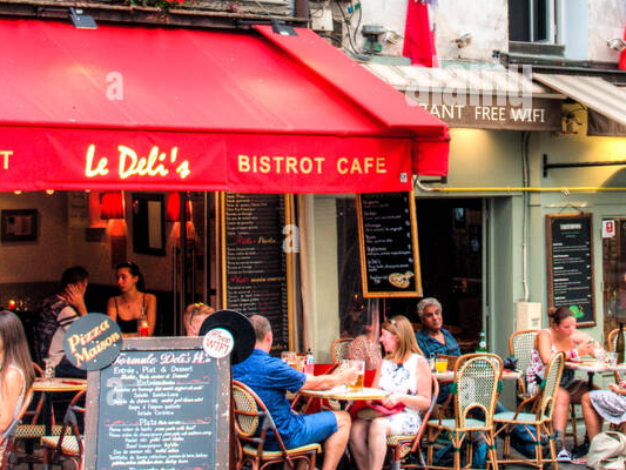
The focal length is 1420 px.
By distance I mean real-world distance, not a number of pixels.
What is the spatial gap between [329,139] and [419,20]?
227 centimetres

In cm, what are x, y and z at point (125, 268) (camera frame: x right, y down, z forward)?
(-158, 28, 1238)

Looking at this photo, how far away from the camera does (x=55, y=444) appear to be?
384 inches

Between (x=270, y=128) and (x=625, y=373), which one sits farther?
(x=625, y=373)

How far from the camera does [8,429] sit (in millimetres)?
9005

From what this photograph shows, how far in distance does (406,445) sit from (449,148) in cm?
274

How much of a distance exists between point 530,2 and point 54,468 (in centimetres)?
638

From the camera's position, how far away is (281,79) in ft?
36.4

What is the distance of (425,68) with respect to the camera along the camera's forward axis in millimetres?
12212

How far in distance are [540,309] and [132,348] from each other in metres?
6.37

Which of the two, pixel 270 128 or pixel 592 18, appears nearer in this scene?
pixel 270 128

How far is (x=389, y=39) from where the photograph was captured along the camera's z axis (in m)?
12.4

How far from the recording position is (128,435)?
299 inches

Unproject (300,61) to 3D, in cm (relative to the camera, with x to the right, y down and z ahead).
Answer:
(-10, -137, 1128)

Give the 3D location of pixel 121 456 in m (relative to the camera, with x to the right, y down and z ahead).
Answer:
(-0.97, 1.13, 7.56)

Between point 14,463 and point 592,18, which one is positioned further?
point 592,18

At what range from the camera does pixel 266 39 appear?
456 inches

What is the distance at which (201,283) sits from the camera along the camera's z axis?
11964 millimetres

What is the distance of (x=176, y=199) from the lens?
41.2 ft

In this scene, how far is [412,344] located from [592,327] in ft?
11.9

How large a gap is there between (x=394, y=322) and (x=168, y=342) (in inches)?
135
